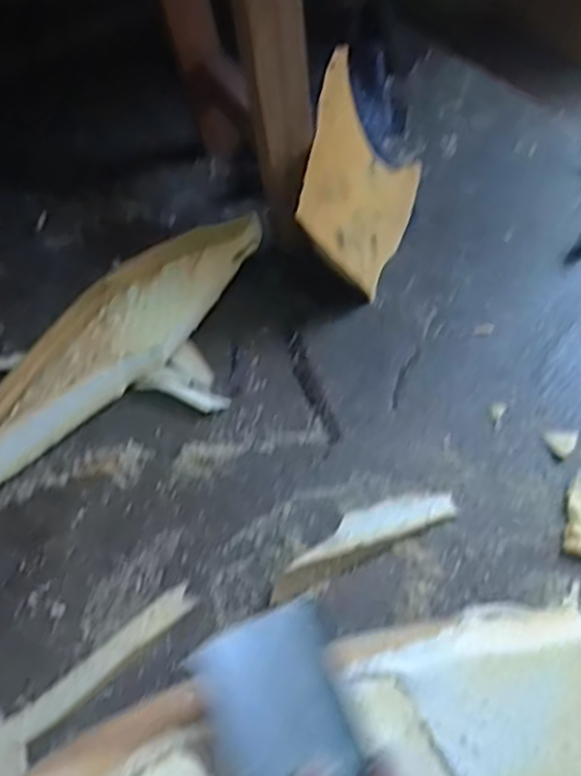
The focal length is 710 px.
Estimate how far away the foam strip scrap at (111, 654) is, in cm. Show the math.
Opposite edges: (11, 736), (189, 595)
Actual span ~ 18.7 cm
Span in the image = sqrt((189 - 11)**2 + (736 - 595)**2) = 227 px
Depth = focal length * actual span / span in the image = 710 * 18.7 / 227 = 58.5 cm
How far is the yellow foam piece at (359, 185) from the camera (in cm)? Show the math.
Opposite edges: (340, 46), (371, 300)
Actual span ~ 29.5 cm
Span in the image = sqrt((371 - 340)**2 + (300 - 46)**2) = 256 px
Depth = focal length * actual span / span in the image = 710 * 29.5 / 256 = 81.8 cm
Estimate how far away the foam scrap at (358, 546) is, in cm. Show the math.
Opposite edges: (273, 585), (451, 495)
Actual span ~ 18.5 cm
Span in the image = sqrt((451 - 273)**2 + (585 - 495)**2) = 199 px
Depth = focal length * actual span / span in the image = 710 * 18.5 / 199 = 66.0 cm
